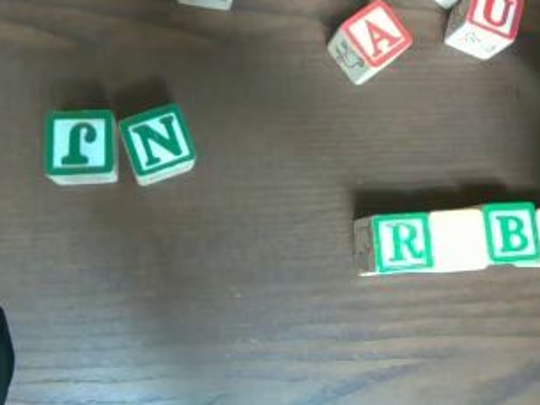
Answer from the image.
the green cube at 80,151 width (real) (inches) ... 1.2
